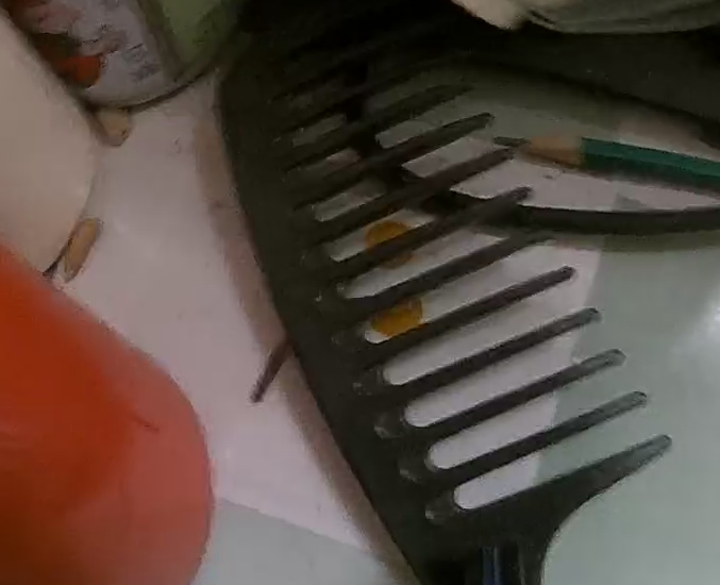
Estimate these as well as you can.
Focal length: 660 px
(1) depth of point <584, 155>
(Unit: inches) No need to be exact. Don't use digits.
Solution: seven inches
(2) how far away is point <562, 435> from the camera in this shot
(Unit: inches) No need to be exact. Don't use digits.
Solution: six inches
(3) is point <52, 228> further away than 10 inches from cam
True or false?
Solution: false
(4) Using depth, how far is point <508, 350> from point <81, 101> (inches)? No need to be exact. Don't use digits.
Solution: six inches
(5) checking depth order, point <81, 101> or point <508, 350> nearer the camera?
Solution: point <508, 350>
